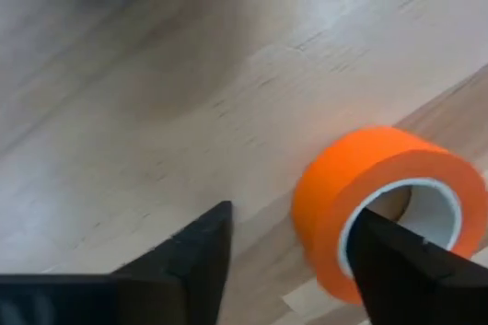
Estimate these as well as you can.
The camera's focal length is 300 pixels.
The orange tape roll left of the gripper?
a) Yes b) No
b
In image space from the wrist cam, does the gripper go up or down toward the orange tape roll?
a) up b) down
a
